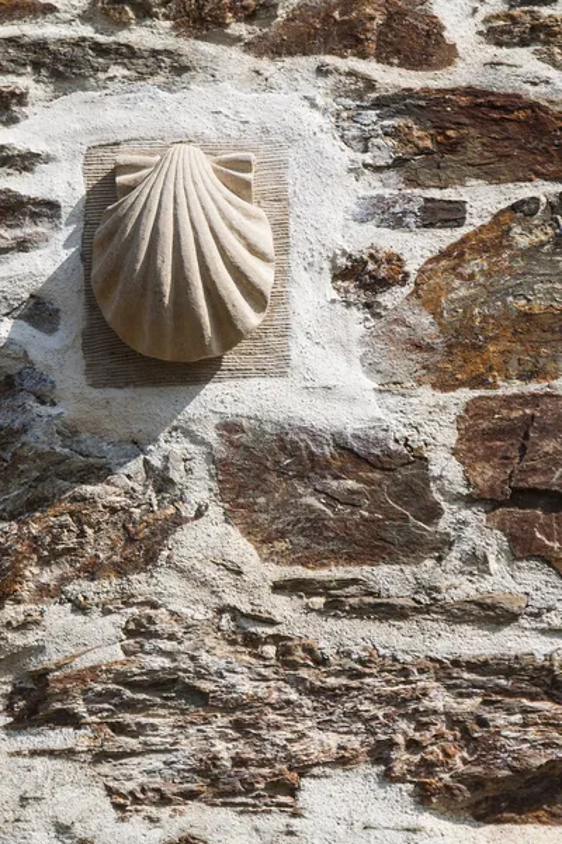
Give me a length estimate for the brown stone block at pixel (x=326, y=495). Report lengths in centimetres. 25 centimetres
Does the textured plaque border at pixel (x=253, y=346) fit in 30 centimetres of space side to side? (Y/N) Y
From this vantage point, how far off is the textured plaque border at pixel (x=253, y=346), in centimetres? 200 centimetres
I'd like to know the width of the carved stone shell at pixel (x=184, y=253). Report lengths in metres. 0.18 metres
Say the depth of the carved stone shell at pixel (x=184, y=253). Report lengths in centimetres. 191 centimetres
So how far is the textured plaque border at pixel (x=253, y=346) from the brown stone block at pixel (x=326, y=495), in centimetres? 18 centimetres
